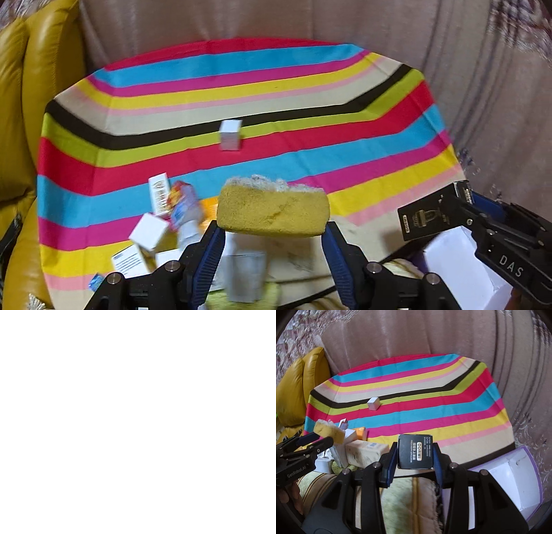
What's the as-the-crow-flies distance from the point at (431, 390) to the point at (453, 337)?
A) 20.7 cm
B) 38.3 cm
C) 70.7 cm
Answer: B
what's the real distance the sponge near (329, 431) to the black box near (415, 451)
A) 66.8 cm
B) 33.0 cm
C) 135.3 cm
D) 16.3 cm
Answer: D
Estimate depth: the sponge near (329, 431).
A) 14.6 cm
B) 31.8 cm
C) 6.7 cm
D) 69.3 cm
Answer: A
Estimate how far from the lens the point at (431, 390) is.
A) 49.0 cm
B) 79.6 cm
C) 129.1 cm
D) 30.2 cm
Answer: A
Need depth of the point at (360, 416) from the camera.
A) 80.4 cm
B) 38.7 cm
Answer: B
